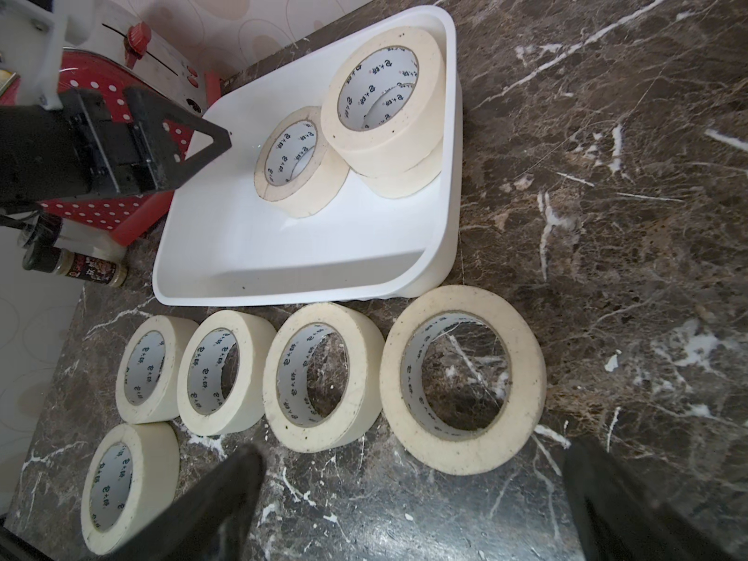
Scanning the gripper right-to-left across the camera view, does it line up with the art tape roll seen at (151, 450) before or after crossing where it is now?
after
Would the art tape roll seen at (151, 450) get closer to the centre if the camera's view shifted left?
yes
